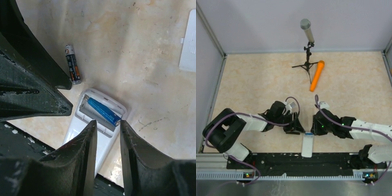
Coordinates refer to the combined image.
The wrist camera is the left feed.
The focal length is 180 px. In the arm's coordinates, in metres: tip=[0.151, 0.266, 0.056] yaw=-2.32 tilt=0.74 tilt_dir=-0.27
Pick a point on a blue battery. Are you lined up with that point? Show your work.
Blue battery: pixel (103, 111)
Spot straight below the gripper: (122, 112)
Offset right in the picture ≈ -0.018 m
Offset up in the picture ≈ 0.001 m
Picture right, in the arm's axes = (cos(yaw), sin(yaw)) = (cos(-2.32), sin(-2.32)) = (-0.681, -0.732)
Picture up, in the arm's axes = (-sin(yaw), cos(yaw)) = (0.732, -0.681)
Move = offset right × picture right + offset up × picture up = -0.018 × (-0.681, -0.732) + 0.001 × (0.732, -0.681) = (0.013, 0.012) m
New position = tip + move = (0.151, 0.266) + (0.013, 0.012) = (0.164, 0.278) m
Distance to move = √(0.013² + 0.012²) = 0.018 m
Lined up (within 0.02 m)? 0.018 < 0.02, so yes
